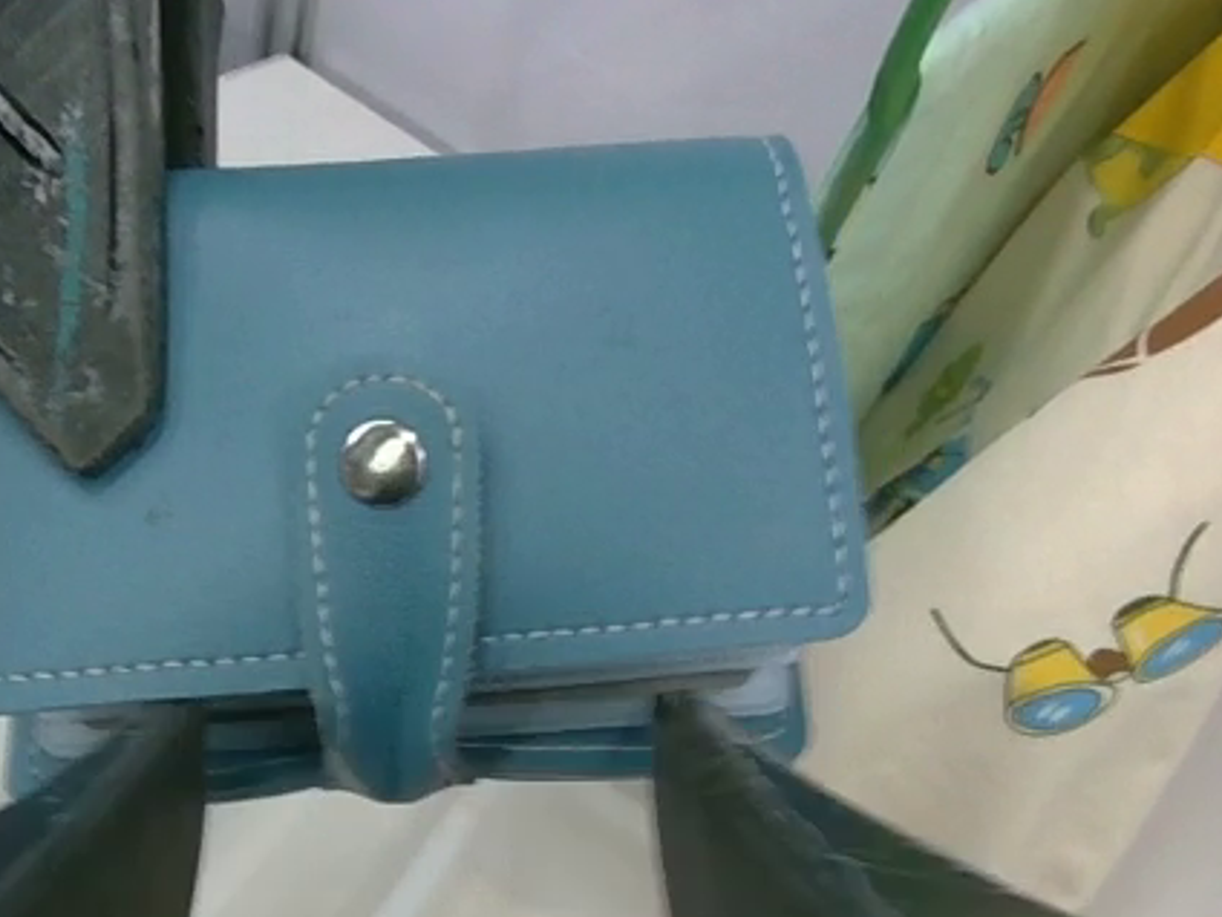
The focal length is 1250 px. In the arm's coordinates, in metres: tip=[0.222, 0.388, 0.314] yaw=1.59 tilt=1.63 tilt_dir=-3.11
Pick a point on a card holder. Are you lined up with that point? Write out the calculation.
Card holder: at (491, 483)
Where the gripper would land if lowered vertically: (424, 712)
Gap right in the image ≈ 0.003 m
Gap up in the image ≈ 0.015 m
Image right, in the arm's axes = (cos(yaw), sin(yaw)) = (cos(1.59), sin(1.59)) = (-0.019, 1.000)
Image up, in the arm's axes = (-sin(yaw), cos(yaw)) = (-1.000, -0.019)
Move = gap right · image right + gap up · image up = 0.003 · (-0.019, 1.000) + 0.015 · (-1.000, -0.019) = (-0.015, 0.003) m
Target = tip + move = (0.222, 0.388) + (-0.015, 0.003) = (0.207, 0.391) m
Distance to move = √((-0.015)² + 0.003²) = 0.015 m
Lined up (within 0.02 m)? 0.015 < 0.02, so yes
